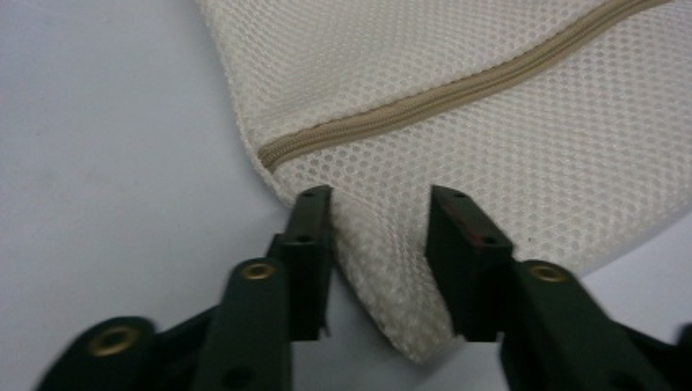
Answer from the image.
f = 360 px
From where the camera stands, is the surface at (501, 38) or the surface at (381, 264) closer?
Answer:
the surface at (381, 264)
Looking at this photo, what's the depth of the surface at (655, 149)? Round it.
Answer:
11 cm
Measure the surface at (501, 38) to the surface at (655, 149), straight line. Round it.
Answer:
7 cm
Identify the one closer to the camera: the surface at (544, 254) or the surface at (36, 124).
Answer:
the surface at (544, 254)
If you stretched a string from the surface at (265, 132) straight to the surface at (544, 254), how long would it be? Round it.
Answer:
9 cm
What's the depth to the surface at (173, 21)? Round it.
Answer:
16 cm
